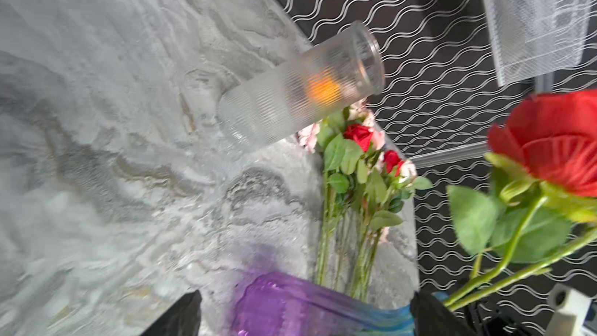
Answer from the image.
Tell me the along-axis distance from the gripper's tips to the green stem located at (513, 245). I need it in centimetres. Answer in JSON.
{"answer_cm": 6.8}
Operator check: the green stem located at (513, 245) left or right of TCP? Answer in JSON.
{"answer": "right"}
